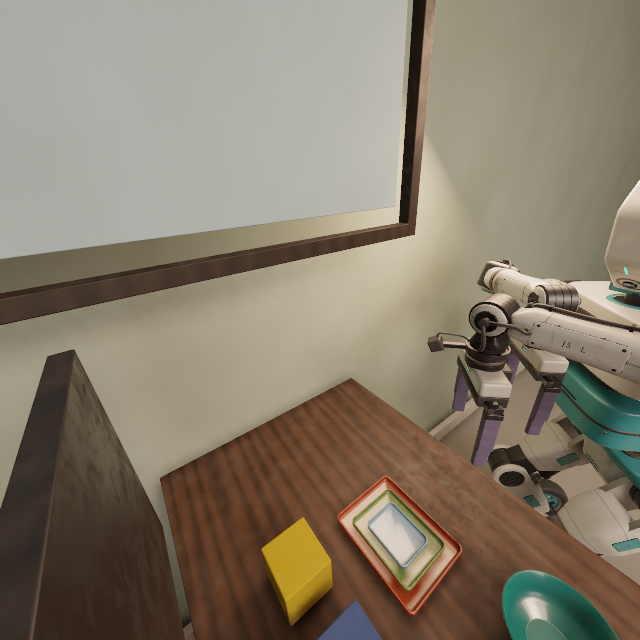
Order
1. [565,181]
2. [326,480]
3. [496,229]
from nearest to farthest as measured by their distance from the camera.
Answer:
[326,480]
[496,229]
[565,181]

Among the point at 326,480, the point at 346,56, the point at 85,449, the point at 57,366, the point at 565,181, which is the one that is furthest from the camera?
the point at 565,181

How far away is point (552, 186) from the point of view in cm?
156.3

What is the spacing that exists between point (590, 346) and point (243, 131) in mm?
554

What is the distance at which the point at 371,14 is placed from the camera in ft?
1.51

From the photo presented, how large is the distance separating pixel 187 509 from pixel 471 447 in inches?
60.92

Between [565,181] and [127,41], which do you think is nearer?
[127,41]

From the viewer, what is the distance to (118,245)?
0.53 meters

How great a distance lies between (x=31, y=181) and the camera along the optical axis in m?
0.31

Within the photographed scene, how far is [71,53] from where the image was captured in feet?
0.96

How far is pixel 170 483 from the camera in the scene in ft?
2.37

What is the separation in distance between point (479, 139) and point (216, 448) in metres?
1.38

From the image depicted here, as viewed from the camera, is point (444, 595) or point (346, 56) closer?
point (346, 56)

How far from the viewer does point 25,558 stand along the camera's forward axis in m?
0.14

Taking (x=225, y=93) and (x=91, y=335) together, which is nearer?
(x=225, y=93)

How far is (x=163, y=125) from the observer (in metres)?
0.35

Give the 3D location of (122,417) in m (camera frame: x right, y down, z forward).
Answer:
(-0.441, 0.218, 0.637)

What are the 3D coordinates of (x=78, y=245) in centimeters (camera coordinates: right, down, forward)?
(-29.2, -9.0, 34.5)

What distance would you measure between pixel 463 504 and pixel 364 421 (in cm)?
31.7

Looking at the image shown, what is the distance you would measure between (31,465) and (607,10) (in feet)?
7.82

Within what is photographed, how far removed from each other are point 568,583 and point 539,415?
0.944ft

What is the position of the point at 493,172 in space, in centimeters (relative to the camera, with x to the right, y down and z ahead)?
(71.9, -61.1, 118.1)

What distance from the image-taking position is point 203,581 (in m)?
0.54
